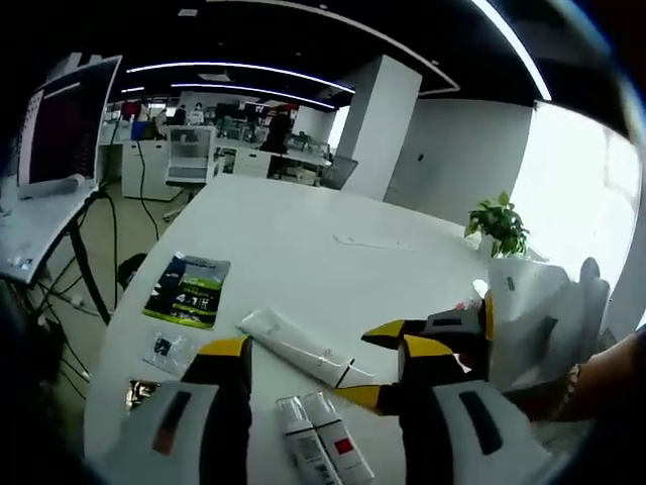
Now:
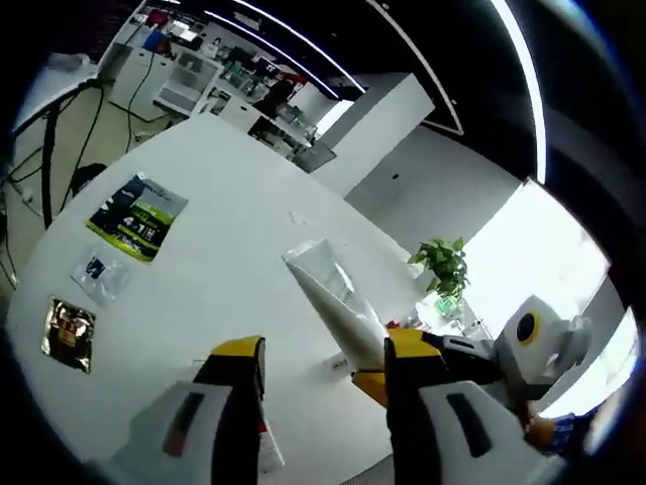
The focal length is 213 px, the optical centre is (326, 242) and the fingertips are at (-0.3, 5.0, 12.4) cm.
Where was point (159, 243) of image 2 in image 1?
[216, 308]
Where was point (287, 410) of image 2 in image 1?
[370, 425]
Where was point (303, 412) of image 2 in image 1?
[385, 425]
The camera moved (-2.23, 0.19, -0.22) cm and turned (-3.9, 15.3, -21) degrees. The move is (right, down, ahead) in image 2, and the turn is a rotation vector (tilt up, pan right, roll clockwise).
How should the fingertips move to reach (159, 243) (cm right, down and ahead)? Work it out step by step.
Match in image 1: (216, 308)
Lens distortion: too large to triangulate
Estimated depth ≈ 22.0 cm
Right of the camera ≈ -22.2 cm
Down from the camera ≈ 0.0 cm
From the fingertips = (right, down, depth) − fingertips = (-22.2, 0.0, 22.0) − (-0.3, 5.0, 12.4) = (-21.9, -5.0, 9.6) cm
Would the fingertips close on that exact spot? no
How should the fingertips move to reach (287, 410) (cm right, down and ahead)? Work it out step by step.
Match in image 1: (370, 425)
Lens distortion: too large to triangulate
Estimated depth ≈ 18.9 cm
Right of the camera ≈ -4.6 cm
Down from the camera ≈ 19.6 cm
From the fingertips = (right, down, depth) − fingertips = (-4.6, 19.6, 18.9) − (-0.3, 5.0, 12.4) = (-4.3, 14.6, 6.5) cm
Would the fingertips close on that exact spot? no
